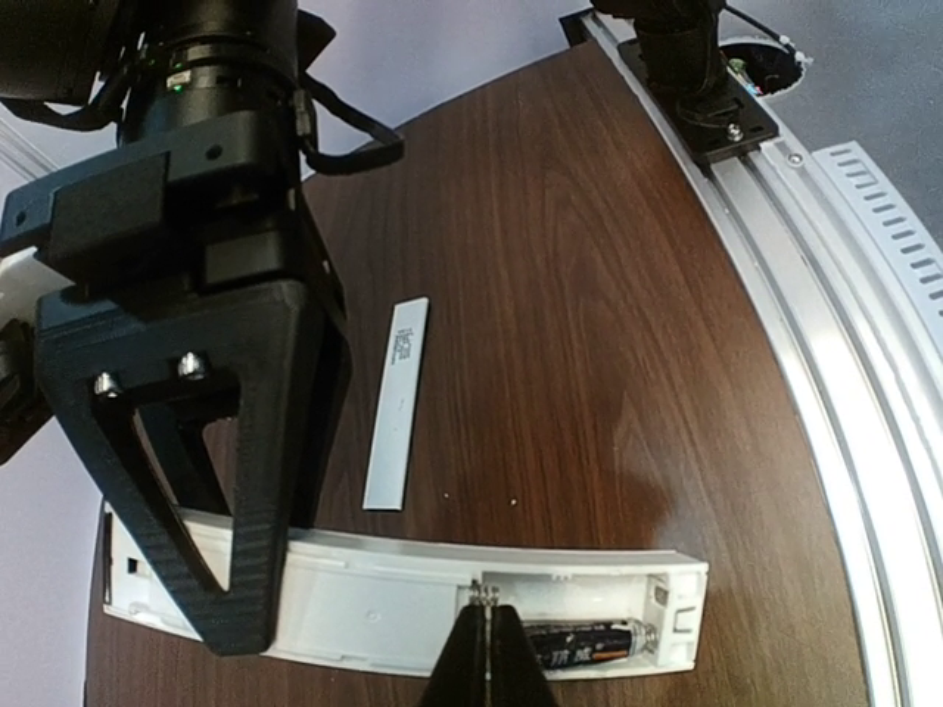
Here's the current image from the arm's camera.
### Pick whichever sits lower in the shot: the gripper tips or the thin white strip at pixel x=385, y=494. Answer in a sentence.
In the shot, the gripper tips appear lower than the thin white strip at pixel x=385, y=494.

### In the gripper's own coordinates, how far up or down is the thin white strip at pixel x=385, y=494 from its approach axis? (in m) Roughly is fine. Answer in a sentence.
The gripper's vertical error to the thin white strip at pixel x=385, y=494, expressed in its own frame, is 0.11 meters down.

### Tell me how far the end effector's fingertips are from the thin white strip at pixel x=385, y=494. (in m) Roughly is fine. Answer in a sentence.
The distance from the fingertips to the thin white strip at pixel x=385, y=494 is 0.21 meters.

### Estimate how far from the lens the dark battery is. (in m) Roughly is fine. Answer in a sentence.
Measured from the camera, the dark battery is 0.10 meters away.

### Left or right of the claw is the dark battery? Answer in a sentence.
Relative to the gripper, the dark battery is on the right.

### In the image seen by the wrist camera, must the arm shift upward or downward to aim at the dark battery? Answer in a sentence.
Seen from the hand camera, aiming at the dark battery calls for a shift down.

